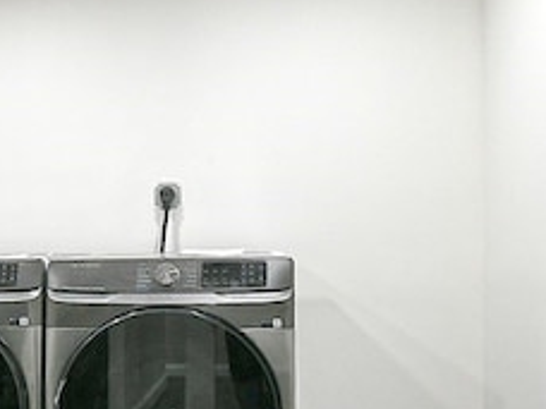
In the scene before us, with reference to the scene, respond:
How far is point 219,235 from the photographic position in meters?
2.92

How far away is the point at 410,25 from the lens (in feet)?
9.72

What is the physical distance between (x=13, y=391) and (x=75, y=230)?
3.14 feet

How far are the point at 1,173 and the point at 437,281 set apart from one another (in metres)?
1.71

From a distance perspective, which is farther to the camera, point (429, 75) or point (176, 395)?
point (429, 75)

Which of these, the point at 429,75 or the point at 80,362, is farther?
the point at 429,75

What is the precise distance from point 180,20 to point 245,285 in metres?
1.29

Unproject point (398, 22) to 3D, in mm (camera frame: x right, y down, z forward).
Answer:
(432, -658, 2963)

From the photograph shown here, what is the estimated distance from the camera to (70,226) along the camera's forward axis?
2.93 metres

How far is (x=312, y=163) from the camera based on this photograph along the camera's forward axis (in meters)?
2.95

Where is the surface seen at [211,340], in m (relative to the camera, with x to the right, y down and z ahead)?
(-0.17, 0.37, 2.09)

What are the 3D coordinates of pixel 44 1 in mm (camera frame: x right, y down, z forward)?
(-908, -806, 2958)

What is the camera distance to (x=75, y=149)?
2947 millimetres

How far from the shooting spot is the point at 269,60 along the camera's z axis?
296 cm

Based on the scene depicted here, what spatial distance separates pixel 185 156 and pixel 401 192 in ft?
2.63

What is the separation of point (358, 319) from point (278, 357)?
89 cm

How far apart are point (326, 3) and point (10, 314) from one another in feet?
5.42

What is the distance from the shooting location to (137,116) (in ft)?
9.68

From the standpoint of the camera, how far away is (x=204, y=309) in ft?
6.84

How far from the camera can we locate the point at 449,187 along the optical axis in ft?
9.70
